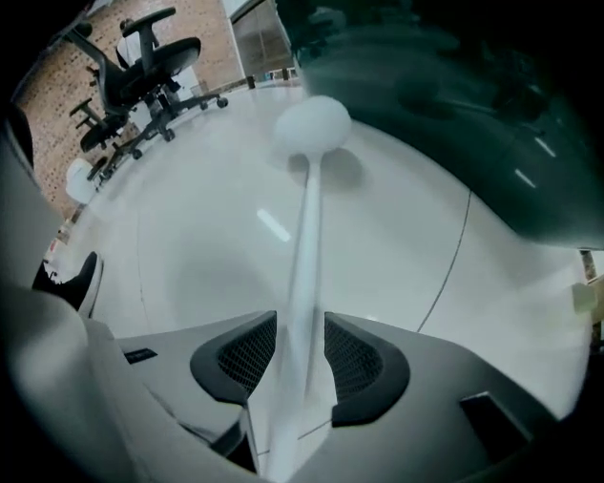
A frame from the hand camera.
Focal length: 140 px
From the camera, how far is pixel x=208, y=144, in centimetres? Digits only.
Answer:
60.5
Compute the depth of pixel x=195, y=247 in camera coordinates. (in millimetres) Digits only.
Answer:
400
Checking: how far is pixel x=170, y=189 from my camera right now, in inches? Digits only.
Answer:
20.2
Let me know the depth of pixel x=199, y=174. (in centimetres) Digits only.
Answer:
52.0
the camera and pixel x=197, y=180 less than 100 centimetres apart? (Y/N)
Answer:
Y
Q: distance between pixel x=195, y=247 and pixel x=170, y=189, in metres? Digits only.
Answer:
0.403
